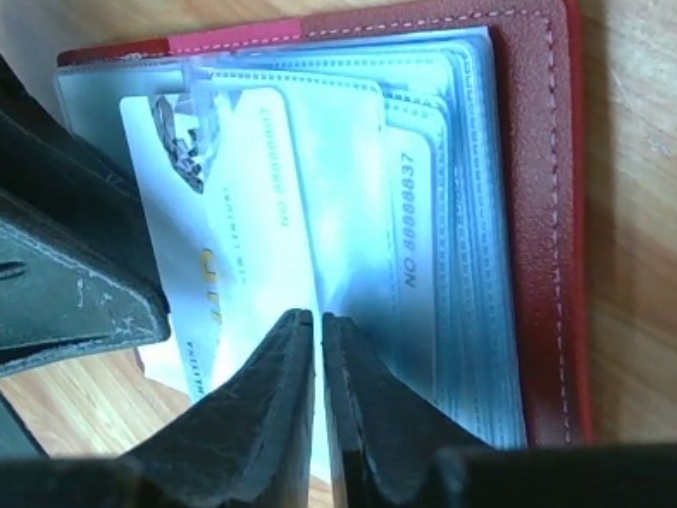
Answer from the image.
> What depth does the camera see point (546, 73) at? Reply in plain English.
Depth: 10.8cm.
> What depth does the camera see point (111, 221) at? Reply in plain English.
Depth: 18.9cm.
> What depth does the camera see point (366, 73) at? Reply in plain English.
Depth: 13.0cm.
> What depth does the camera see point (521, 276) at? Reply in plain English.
Depth: 12.4cm.
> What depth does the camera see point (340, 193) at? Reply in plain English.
Depth: 14.5cm.
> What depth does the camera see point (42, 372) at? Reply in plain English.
Depth: 32.5cm.
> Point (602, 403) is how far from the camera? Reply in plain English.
Looks like 12.6cm.
